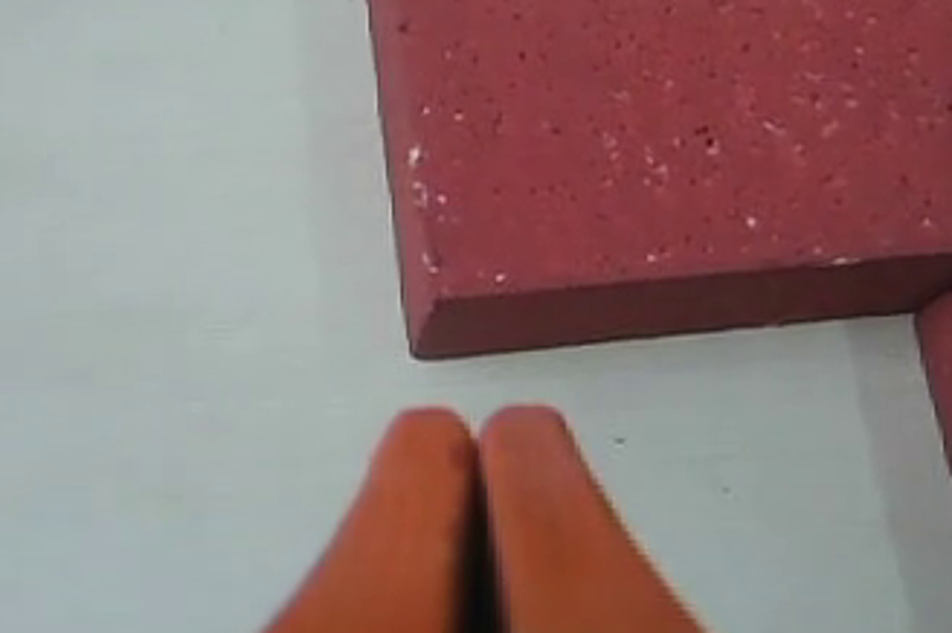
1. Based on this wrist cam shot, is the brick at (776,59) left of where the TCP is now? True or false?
false
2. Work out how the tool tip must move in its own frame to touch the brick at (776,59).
right: 2.7 inches, down: 0.9 inches and forward: 8.1 inches
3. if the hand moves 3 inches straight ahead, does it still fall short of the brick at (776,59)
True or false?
true
